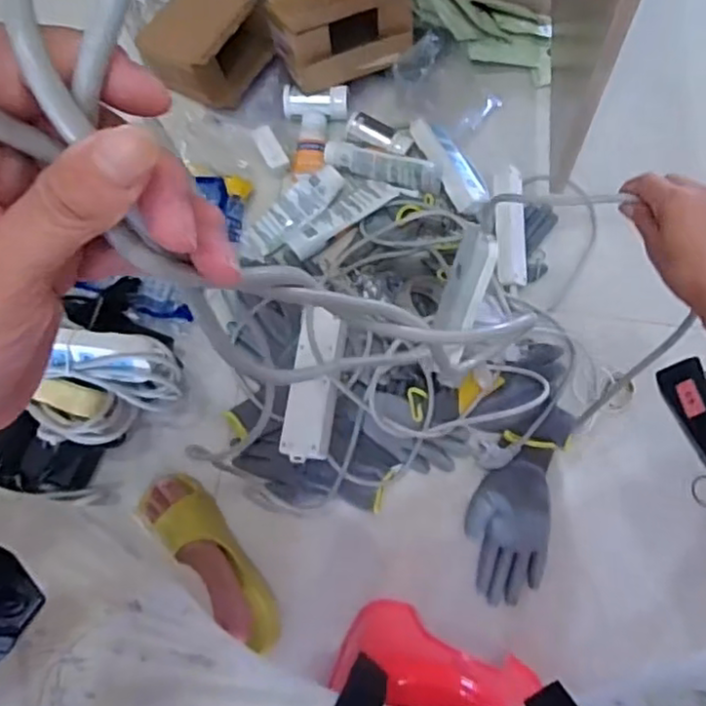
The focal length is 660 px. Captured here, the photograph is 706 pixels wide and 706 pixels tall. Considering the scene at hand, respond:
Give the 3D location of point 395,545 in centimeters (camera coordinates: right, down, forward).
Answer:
(5.8, 24.5, 85.3)

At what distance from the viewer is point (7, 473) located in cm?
85.8

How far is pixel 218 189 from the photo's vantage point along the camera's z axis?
983mm

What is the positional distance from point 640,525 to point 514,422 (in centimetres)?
20.8

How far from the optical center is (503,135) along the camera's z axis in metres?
0.96

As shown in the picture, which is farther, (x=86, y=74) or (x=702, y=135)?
(x=702, y=135)

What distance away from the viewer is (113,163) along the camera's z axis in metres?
0.18

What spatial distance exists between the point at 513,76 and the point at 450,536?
2.290ft

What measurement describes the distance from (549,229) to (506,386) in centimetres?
23.8

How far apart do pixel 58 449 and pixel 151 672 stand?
0.51m

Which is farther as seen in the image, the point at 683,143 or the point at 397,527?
the point at 683,143

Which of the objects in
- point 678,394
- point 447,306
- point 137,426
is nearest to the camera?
point 678,394

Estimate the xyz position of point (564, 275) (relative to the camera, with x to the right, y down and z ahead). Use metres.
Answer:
(0.306, -0.113, 0.918)

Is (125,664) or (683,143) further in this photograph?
(683,143)

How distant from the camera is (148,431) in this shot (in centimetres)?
94.0

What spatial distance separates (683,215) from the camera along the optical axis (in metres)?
0.45

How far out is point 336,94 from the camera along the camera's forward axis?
0.99 meters

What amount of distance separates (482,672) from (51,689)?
46.8 centimetres

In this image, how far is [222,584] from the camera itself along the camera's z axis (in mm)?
749

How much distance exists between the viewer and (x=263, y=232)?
3.168 ft

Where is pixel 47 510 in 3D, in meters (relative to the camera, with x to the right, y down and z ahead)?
(-0.208, 0.108, 0.482)

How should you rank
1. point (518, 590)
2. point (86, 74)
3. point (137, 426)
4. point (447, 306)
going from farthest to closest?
point (137, 426) → point (518, 590) → point (447, 306) → point (86, 74)

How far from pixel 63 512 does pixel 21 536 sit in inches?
1.85
